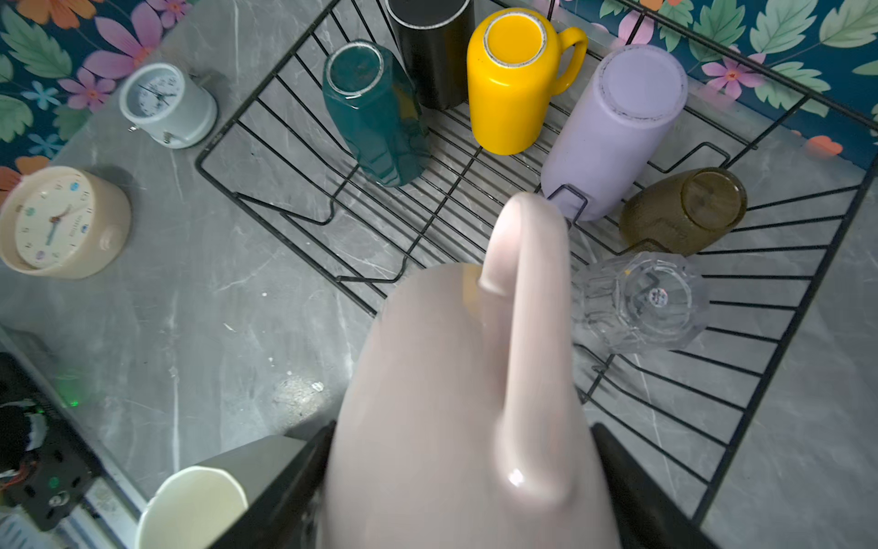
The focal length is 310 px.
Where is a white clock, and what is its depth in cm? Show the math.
Location: (163, 104)
Endpoints: (147, 132), (190, 77)
Apparent size = √((190 − 147)² + (132 − 77)²) = 70 px
Real size ≈ 8.1 cm
Distance = focal length × real size ÷ apparent size = 310 × 8.1 ÷ 70 = 35.9 cm
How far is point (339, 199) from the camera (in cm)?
37.6
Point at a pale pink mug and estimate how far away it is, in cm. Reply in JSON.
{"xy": [428, 380], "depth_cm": 6.9}
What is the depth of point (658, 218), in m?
0.260
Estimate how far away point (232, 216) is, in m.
0.382
